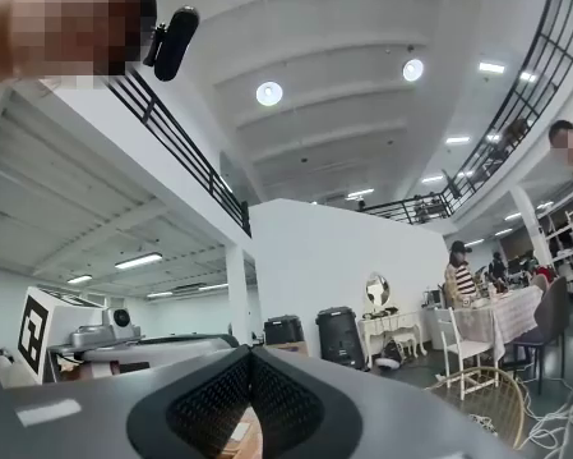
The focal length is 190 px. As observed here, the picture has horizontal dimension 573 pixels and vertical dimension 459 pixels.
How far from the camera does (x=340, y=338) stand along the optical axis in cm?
247.6

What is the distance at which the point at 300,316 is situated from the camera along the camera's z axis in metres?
3.36

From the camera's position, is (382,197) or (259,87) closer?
(259,87)

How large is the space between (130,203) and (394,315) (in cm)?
414.1

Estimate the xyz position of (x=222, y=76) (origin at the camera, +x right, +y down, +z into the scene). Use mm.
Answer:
(-1309, -3568, 3729)

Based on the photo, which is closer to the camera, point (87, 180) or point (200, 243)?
point (87, 180)

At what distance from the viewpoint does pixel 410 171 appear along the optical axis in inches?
269.65

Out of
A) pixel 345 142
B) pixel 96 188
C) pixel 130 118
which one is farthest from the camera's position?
pixel 345 142

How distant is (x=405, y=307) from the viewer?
3067mm

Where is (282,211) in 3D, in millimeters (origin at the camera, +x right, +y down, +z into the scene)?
(-82, -402, 4334)

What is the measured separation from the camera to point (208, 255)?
368.9cm

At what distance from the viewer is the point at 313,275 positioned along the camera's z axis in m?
3.64

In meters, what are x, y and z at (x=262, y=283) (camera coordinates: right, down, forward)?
(-0.480, 1.088, 3.789)

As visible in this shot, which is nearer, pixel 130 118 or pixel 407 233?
pixel 130 118

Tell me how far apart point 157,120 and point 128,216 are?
128.5cm

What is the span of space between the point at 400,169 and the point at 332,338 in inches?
288.87

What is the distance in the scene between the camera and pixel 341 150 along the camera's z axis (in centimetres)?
664.6

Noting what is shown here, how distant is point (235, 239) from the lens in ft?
10.41

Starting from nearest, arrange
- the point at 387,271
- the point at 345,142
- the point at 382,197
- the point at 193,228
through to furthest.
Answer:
the point at 193,228 → the point at 387,271 → the point at 345,142 → the point at 382,197

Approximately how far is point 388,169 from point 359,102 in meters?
3.62

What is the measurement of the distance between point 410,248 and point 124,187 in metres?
4.64

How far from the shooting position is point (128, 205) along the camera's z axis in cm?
194.8

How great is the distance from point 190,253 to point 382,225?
13.085ft
